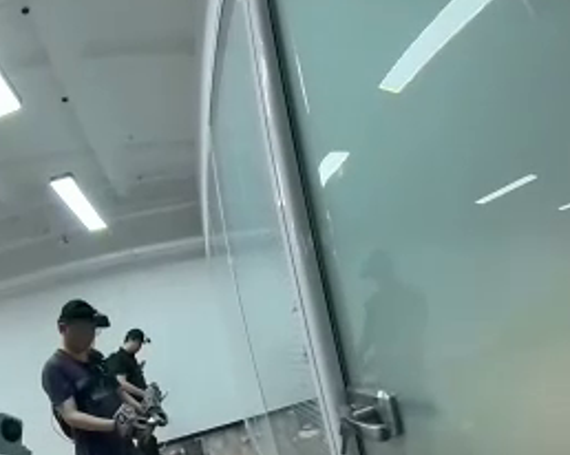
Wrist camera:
From the viewpoint of this photo, the handle near (372, 414) is 42.5 cm away.
Along the camera's viewing axis, the point at (535, 396) is 17.9 cm out.
The camera's distance to the point at (171, 182) is greater than its distance to the point at (389, 206) by 467.0 cm.
